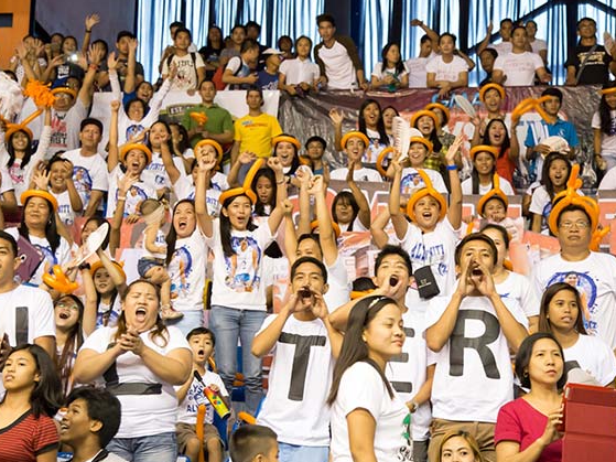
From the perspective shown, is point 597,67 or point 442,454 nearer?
point 442,454

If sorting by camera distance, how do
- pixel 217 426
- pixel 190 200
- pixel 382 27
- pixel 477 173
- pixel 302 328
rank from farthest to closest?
pixel 382 27
pixel 477 173
pixel 190 200
pixel 217 426
pixel 302 328

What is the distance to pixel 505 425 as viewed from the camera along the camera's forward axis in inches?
180

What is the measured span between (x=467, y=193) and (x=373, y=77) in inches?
146

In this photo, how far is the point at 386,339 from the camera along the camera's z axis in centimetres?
457

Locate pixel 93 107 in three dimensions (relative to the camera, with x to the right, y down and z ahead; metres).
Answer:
(-2.50, -1.43, 12.88)

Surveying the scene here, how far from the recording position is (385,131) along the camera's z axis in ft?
35.6

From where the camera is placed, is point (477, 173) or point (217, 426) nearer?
point (217, 426)

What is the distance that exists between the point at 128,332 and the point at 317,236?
2.35 metres

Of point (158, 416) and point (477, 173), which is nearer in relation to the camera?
point (158, 416)

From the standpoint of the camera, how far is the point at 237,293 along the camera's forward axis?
24.7 ft

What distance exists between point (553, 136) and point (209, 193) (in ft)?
11.8

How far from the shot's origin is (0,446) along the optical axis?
15.6 feet

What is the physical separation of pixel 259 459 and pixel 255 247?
10.1ft

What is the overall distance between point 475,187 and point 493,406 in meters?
4.58

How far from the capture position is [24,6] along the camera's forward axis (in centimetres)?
1577

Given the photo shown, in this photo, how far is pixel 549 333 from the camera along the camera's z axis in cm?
523

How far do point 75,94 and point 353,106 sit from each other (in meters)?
3.14

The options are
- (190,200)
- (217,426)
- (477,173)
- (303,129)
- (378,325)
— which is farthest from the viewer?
(303,129)

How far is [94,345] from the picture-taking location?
5337 millimetres

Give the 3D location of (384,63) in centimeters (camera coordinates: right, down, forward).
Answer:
(92, -203, 1342)

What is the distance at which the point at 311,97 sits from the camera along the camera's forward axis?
40.8 ft

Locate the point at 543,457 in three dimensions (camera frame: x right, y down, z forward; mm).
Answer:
(948, 908, 4445)
